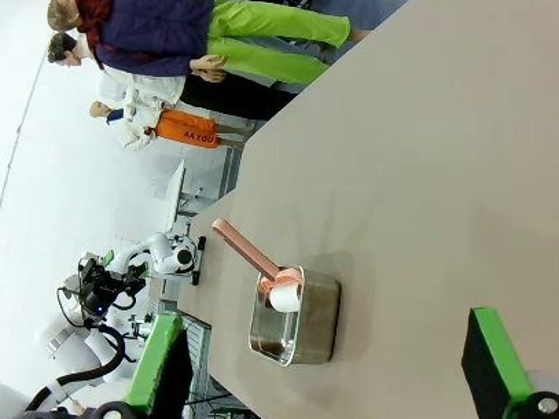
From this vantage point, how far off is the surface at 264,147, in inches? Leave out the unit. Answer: 43.5
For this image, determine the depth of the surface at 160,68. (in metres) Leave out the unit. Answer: 2.186
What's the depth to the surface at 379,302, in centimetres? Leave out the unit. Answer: 52.1
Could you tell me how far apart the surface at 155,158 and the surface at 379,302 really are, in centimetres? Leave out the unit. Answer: 456.6
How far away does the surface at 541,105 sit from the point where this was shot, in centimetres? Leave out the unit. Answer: 35.1
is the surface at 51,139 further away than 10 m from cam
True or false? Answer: false
